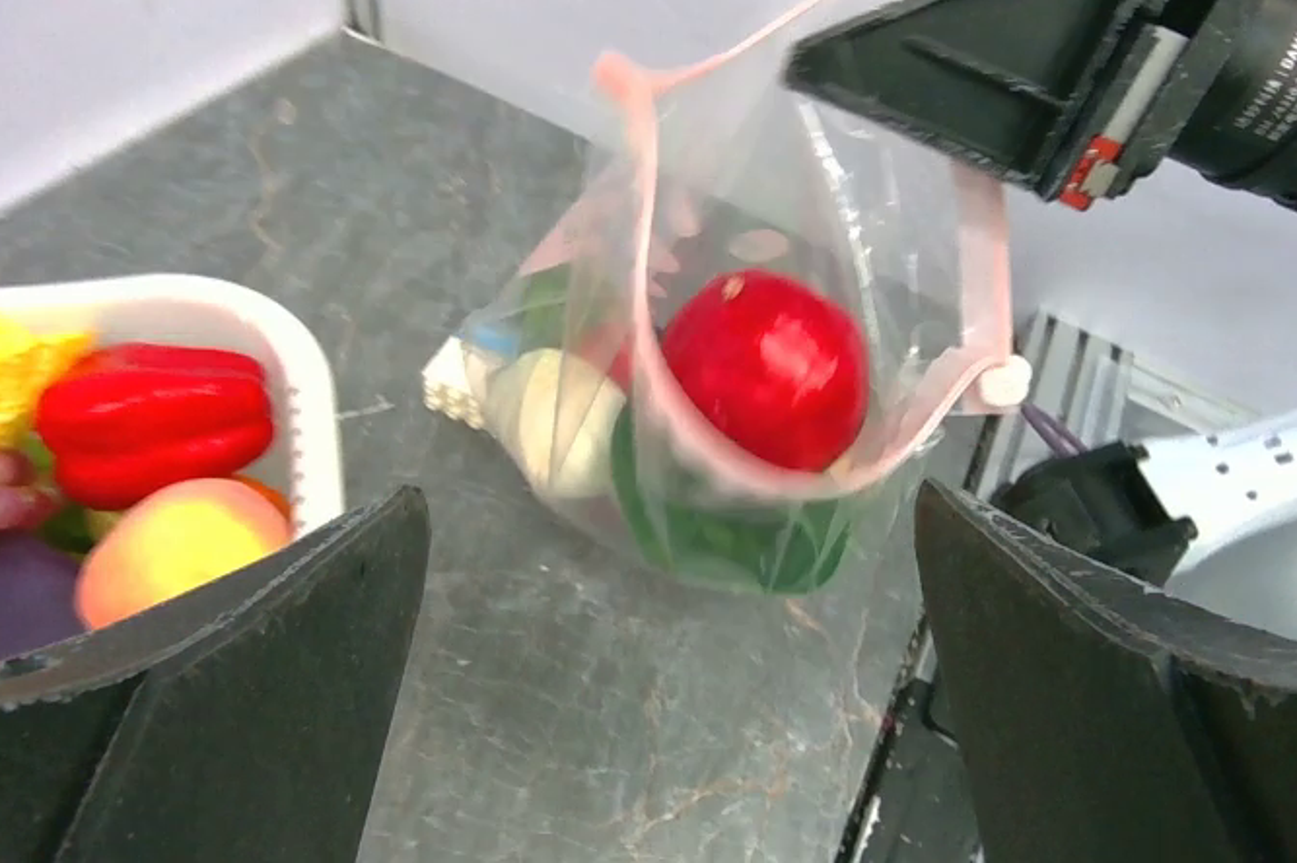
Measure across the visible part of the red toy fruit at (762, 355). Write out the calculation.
Real size ≈ 6.7 cm
Opposite edges: (691, 300), (858, 430)
Apparent size = √((858 − 691)² + (430 − 300)²) = 212 px
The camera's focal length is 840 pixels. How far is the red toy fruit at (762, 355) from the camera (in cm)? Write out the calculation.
Depth = focal length × real size ÷ apparent size = 840 × 6.7 ÷ 212 = 26.5 cm
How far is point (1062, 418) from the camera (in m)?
0.662
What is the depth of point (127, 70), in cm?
66.6
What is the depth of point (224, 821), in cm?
8.3
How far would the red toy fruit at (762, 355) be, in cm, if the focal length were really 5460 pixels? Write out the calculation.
Depth = focal length × real size ÷ apparent size = 5460 × 6.7 ÷ 212 = 172.6 cm
